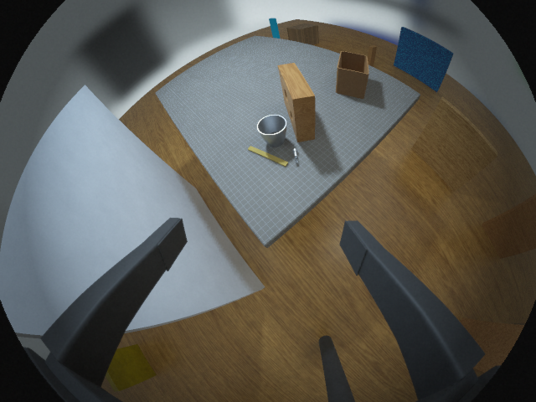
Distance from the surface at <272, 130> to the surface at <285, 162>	9.3 cm
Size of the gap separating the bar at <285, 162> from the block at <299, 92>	5.8 cm
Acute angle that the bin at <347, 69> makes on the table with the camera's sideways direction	69 degrees
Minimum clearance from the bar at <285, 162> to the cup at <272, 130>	1.9 cm
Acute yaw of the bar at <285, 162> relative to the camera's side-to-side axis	35 degrees
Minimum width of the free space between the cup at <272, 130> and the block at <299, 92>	1.6 cm
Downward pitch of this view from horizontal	65 degrees
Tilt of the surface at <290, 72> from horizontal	0 degrees
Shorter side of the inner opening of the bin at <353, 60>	8.1 cm
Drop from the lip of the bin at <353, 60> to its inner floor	8.3 cm
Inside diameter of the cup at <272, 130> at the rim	5.9 cm
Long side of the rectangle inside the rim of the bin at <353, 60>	14.3 cm
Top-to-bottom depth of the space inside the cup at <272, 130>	4.5 cm
